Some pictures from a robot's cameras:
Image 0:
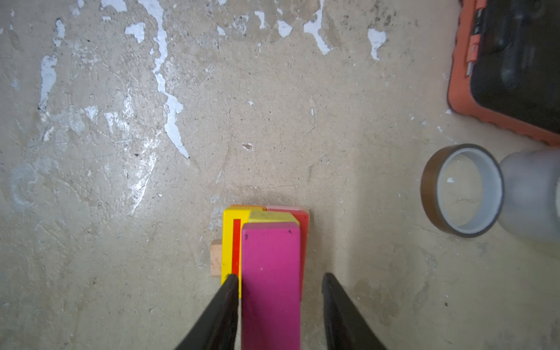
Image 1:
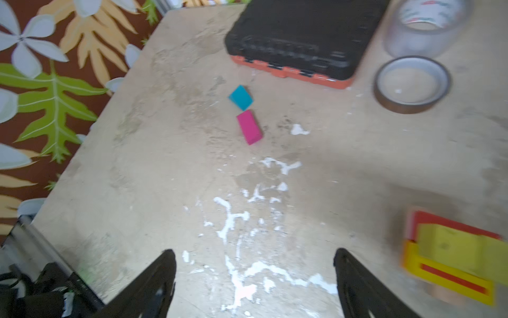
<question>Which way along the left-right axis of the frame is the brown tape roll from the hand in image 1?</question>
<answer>Right.</answer>
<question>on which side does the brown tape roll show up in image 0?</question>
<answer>Right.</answer>
